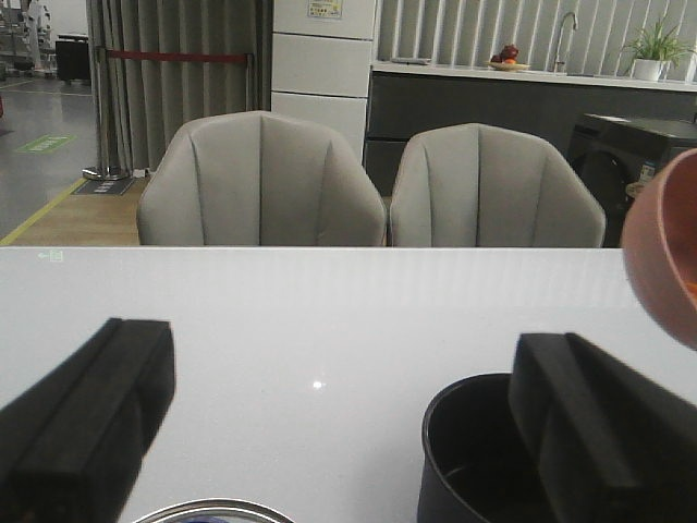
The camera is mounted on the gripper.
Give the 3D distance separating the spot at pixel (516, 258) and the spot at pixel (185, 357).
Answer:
57.8 cm
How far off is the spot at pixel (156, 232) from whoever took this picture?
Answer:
98.5 cm
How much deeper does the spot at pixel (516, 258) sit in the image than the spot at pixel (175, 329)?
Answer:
28.5 cm
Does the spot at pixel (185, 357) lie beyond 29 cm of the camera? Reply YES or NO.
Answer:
YES
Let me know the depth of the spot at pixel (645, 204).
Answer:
31.8 cm
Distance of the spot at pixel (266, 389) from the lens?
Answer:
53.5 cm
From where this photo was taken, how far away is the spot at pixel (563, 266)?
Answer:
89.5 cm
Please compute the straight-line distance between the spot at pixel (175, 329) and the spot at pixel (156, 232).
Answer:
40.6 cm
